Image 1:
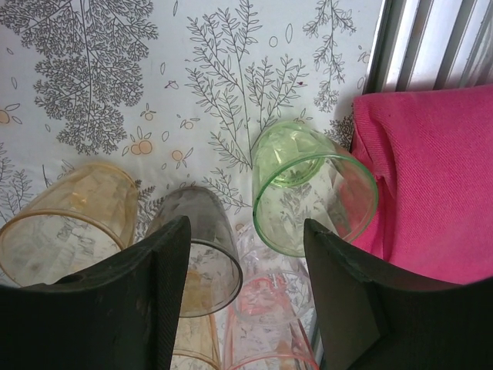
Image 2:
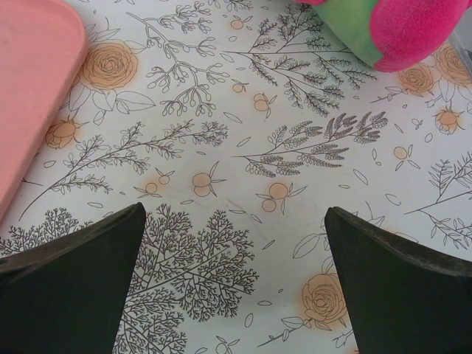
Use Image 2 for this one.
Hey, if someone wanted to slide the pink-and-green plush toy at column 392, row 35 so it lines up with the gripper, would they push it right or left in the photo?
Left.
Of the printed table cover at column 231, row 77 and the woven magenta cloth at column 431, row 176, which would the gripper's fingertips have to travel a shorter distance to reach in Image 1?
The printed table cover.
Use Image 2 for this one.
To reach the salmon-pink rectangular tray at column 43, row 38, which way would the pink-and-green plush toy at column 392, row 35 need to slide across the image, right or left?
Left.
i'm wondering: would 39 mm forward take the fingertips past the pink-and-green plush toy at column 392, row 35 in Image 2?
Nope.
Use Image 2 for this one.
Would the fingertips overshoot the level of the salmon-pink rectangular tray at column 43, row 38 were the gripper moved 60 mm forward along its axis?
Nope.
